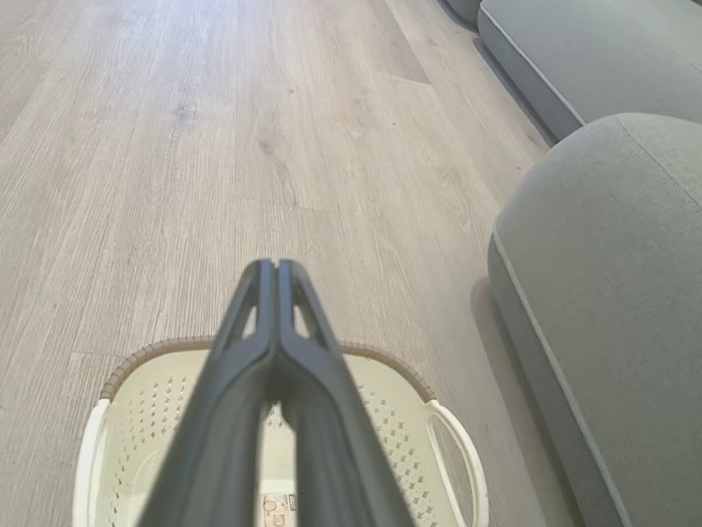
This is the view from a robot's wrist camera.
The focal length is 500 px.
The basket seen at x=445, y=443 or point x=614, y=376: which one is farther away from the camera?
A. the basket seen at x=445, y=443 B. point x=614, y=376
=> B
How far is point x=129, y=53 from where the picture was taken?
A. 300 mm B. 1723 mm C. 963 mm D. 538 mm
=> C
From the camera, how far is point x=477, y=57?
A. 876 mm B. 1648 mm C. 5833 mm D. 3101 mm
=> B
Is it point x=27, y=524 or point x=21, y=56 that's closer to the camera?
A. point x=27, y=524 B. point x=21, y=56
=> A
